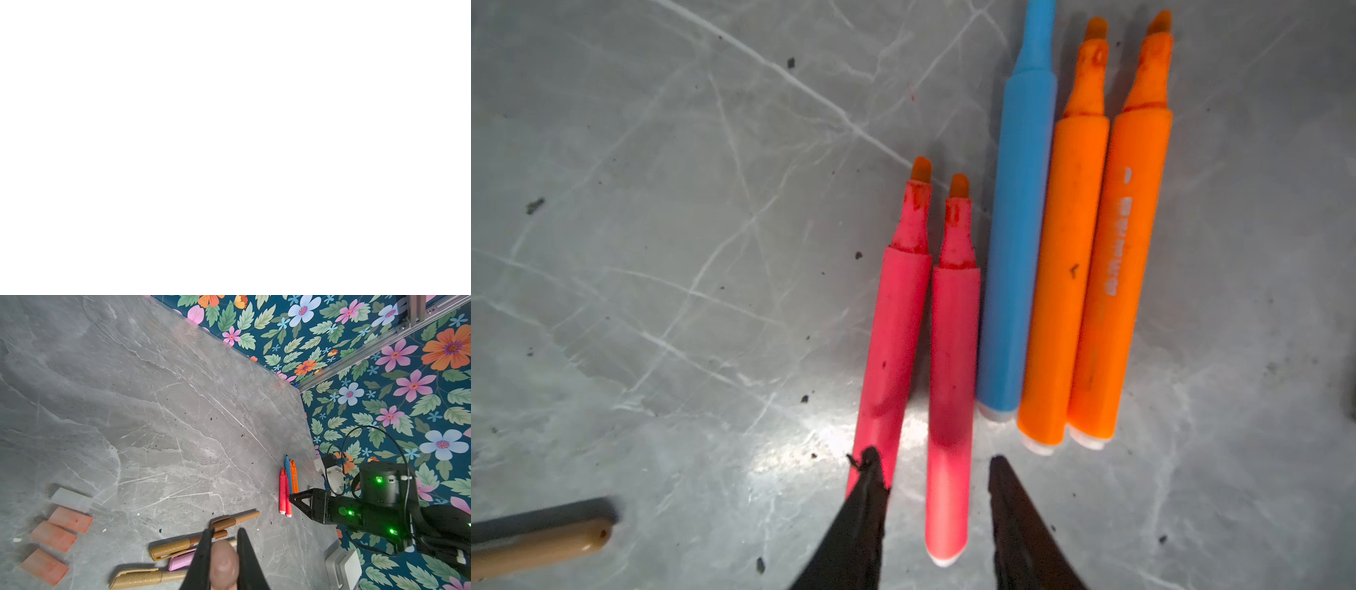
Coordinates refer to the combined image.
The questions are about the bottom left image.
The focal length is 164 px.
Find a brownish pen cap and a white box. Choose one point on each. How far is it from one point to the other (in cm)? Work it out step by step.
Brownish pen cap: pixel (223, 563), depth ≈ 6.7 cm
White box: pixel (342, 568), depth ≈ 48.0 cm
Difference across the image ≈ 45.2 cm
Depth difference = 48.0 - 6.7 = 41.3 cm
Distance = sqrt(difference across the image^2 + depth difference^2) = sqrt(45.2^2 + 41.3^2) = 61.2 cm
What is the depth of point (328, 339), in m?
0.58
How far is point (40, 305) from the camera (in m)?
0.22
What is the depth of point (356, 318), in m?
0.52
